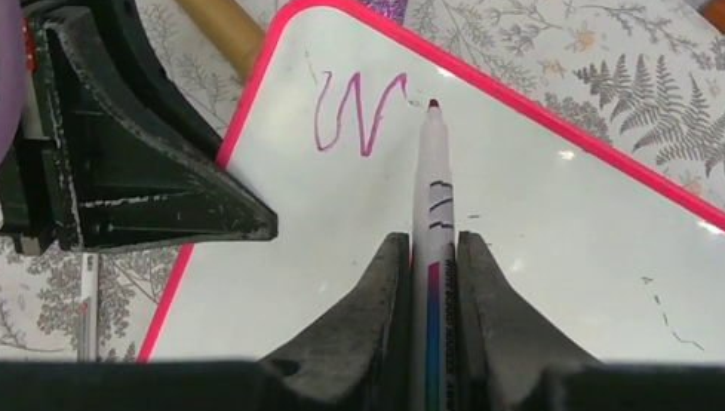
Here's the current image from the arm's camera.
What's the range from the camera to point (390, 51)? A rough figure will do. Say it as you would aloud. twenty-five centimetres
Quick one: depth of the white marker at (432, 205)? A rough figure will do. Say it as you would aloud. fifteen centimetres
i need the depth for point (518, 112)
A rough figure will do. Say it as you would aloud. twenty-four centimetres
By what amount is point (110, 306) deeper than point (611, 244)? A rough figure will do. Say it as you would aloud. nineteen centimetres
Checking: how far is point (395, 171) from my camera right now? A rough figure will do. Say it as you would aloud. twenty-seven centimetres
